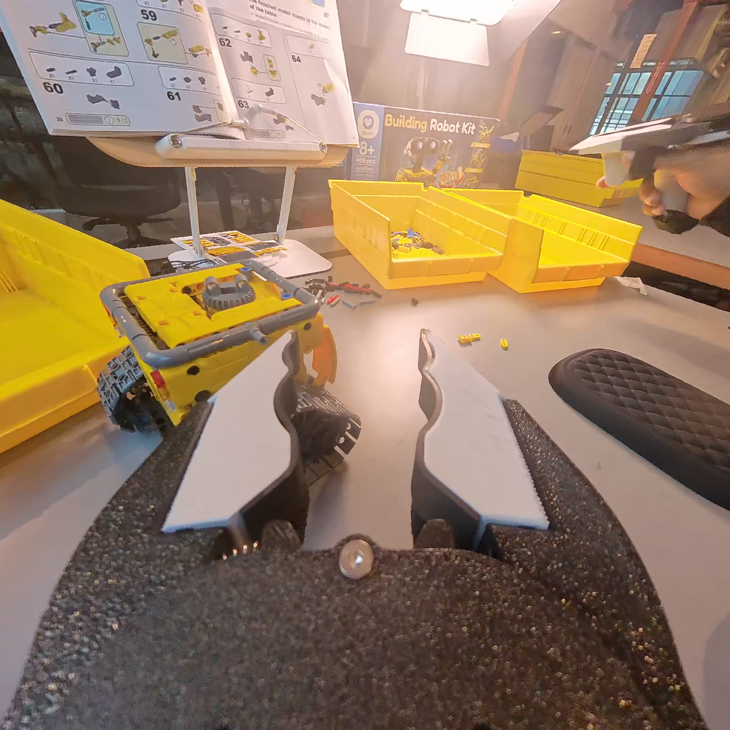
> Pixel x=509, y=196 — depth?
68.1 centimeters
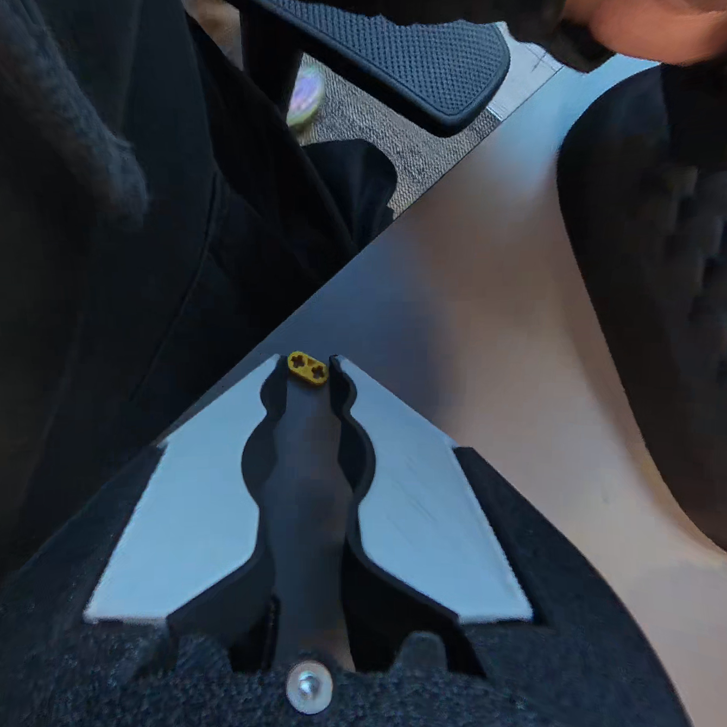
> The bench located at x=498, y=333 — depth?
16.9 centimeters
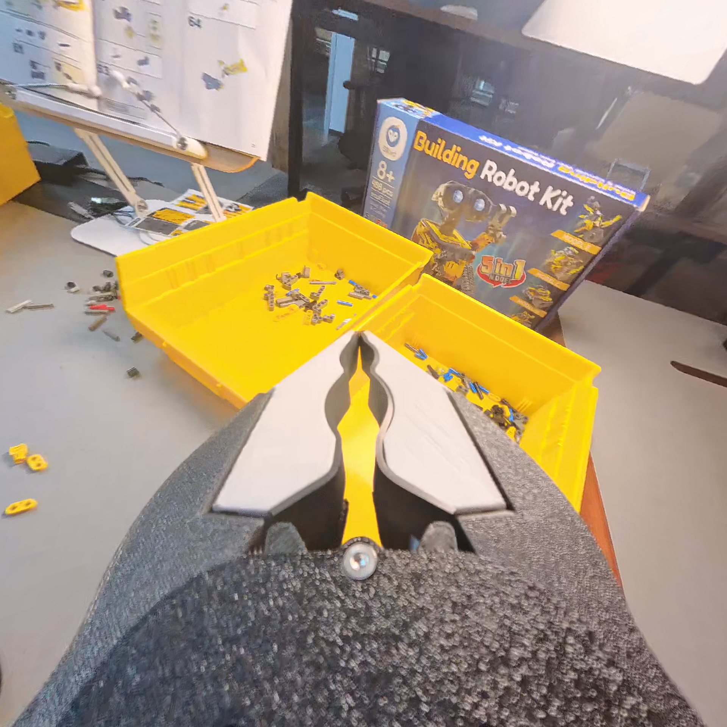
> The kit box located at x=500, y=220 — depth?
35.8 centimeters
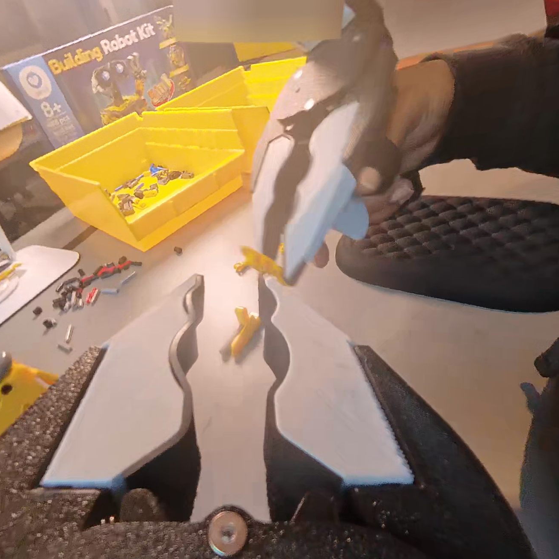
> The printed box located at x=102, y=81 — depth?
61.8 centimeters
